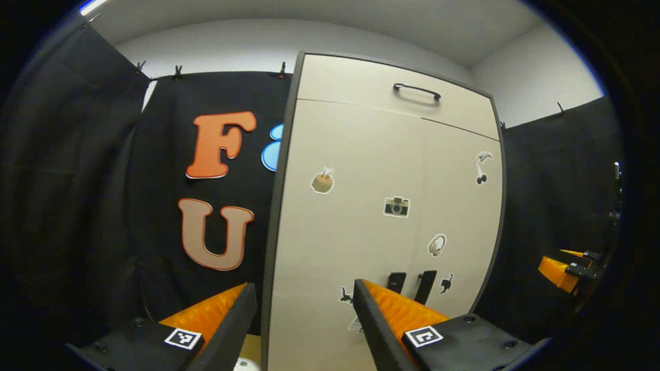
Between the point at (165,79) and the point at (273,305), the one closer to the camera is the point at (273,305).
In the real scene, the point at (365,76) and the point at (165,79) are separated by 0.885 m, point to point.
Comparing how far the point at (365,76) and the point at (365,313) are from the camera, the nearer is the point at (365,313).
